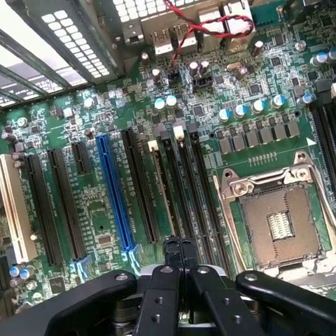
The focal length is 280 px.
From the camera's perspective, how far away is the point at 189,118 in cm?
21.6

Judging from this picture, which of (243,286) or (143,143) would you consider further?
(143,143)

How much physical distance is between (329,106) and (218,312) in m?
0.185

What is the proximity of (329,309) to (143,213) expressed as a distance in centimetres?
14.1

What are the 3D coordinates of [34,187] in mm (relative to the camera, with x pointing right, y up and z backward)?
(-105, -15, -211)

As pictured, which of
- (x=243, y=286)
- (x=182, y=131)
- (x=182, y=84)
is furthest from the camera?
(x=182, y=84)

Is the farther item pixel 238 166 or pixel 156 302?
pixel 238 166

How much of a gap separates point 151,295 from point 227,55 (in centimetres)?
18.8

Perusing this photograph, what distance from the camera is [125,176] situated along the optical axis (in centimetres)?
21.7

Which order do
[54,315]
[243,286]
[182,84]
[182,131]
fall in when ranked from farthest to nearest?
[182,84]
[182,131]
[243,286]
[54,315]

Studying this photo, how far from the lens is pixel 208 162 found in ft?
0.703

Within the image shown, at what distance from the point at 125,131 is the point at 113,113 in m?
0.023

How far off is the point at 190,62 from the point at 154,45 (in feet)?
0.101

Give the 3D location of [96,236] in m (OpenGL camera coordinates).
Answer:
(-0.057, -0.055, -0.218)

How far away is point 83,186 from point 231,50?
0.513 feet

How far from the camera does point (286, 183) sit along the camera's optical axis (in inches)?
8.25

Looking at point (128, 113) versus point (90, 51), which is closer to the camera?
point (90, 51)

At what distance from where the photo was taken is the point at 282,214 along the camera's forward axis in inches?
8.25

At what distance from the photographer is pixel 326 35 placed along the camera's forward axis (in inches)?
8.40

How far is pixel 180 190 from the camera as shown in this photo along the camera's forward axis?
0.209 meters

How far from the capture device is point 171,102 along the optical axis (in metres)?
0.208

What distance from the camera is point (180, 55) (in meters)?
0.216

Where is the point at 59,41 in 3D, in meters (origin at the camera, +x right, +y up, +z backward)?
(-0.059, 0.069, -0.148)
